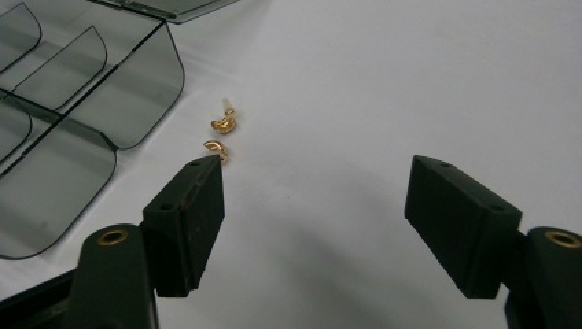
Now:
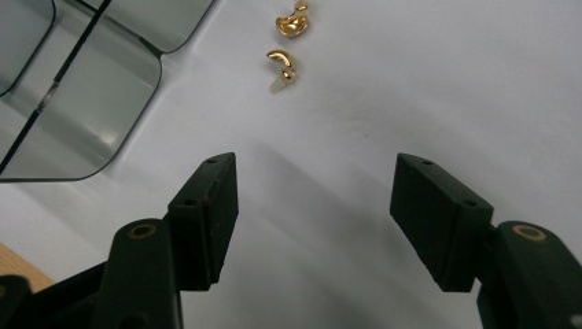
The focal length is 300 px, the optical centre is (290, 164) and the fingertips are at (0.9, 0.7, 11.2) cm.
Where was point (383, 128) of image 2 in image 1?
[302, 189]
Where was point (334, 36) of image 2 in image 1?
[256, 130]
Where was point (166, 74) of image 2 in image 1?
[120, 168]
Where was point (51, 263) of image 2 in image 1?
out of view
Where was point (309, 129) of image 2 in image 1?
[241, 198]
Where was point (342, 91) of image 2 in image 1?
[266, 166]
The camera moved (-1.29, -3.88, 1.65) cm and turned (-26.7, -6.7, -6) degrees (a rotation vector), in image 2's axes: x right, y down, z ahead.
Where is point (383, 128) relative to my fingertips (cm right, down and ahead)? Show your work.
Match in image 1: (302, 189)
Lens distortion: small
With the camera's turn undone = (302, 189) rotated by (26.7, 6.7, 6) degrees = (345, 46)
Disparity in y = 46 - 128 = -82 px
Pixels from centre = 46 - 164 = -118 px
Depth = (focal length × move down - pixels from centre × move ahead) / disparity = (300 × (-3.88) - (-118) × 1.65) / (-82) = (-1164 - (-194.7)) / (-82) = -969.3 / (-82) = 11.8 cm
Right of the camera = (x - centre x) × depth / focal length = (383 - 290) × 11.8 / 300 = 3.7 cm
Down from the camera = (y - centre y) × depth / focal length = (128 - 164) × 11.8 / 300 = -1.4 cm
From the fingertips = (right, down, depth) - fingertips = (3.7, -1.4, 11.8) - (0.9, 0.7, 11.2) = (2.8, -2.1, 0.6) cm
Is that point where the fingertips would close? no
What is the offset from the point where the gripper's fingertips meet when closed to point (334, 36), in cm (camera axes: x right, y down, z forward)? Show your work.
Match in image 1: (256, 130)
Lens distortion: small
With the camera's turn undone = (256, 130) rotated by (26.7, 6.7, 6) degrees = (302, -33)
Disparity in y = -33 - 36 = -69 px
Pixels from centre = -33 - 164 = -197 px
Depth = (focal length × move down - pixels from centre × move ahead) / disparity = (300 × (-3.88) - (-197) × 1.65) / (-69) = (-1164 - (-325.05)) / (-69) = -838.95 / (-69) = 12.2 cm
Right of the camera = (x - centre x) × depth / focal length = (334 - 290) × 12.2 / 300 = 1.8 cm
Down from the camera = (y - centre y) × depth / focal length = (36 - 164) × 12.2 / 300 = -5.2 cm
From the fingertips = (right, down, depth) - fingertips = (1.8, -5.2, 12.2) - (0.9, 0.7, 11.2) = (0.9, -5.9, 1.0) cm
Is that point where the fingertips would close? no
